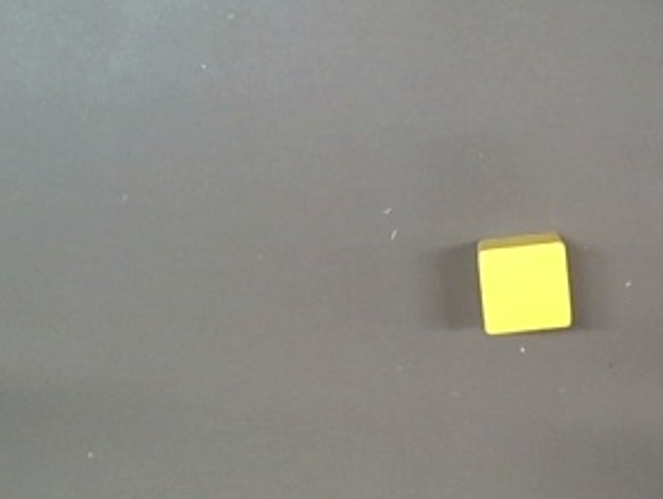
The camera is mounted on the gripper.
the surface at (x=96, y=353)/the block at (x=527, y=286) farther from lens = surface at (x=96, y=353)
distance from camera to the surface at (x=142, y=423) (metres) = 0.603
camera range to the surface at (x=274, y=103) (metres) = 0.557
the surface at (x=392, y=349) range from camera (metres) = 0.568
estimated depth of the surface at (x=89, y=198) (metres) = 0.586
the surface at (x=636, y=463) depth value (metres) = 0.553
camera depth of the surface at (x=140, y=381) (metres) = 0.599
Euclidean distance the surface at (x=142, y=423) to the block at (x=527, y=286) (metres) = 0.270
